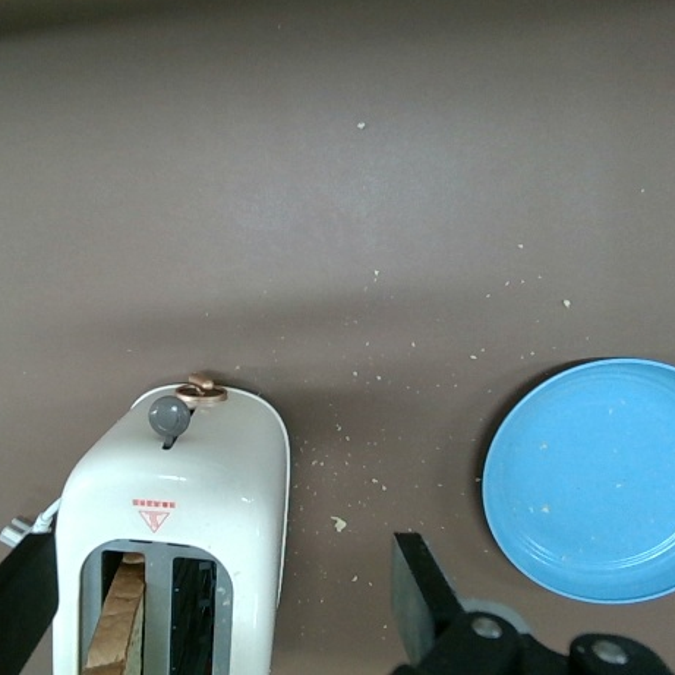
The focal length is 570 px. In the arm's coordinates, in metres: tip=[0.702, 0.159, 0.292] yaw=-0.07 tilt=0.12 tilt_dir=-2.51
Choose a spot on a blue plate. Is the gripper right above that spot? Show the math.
Blue plate: pixel (603, 478)
Spot straight below the gripper: (283, 345)
Offset right in the picture ~ 0.255 m
Offset up in the picture ~ -0.108 m
Picture right, in the arm's axes = (cos(yaw), sin(yaw)) = (cos(-0.07), sin(-0.07)) = (0.998, -0.070)
Picture up, in the arm's axes = (-sin(yaw), cos(yaw)) = (0.070, 0.998)
Move = offset right * picture right + offset up * picture up = 0.255 * (0.998, -0.070) + (-0.108) * (0.070, 0.998) = (0.247, -0.126) m
Target = tip + move = (0.702, 0.159) + (0.247, -0.126) = (0.949, 0.033) m
Distance to move = sqrt(0.247**2 + (-0.126)**2) = 0.277 m
Lined up (within 0.02 m)? 0.277 >= 0.02, so no
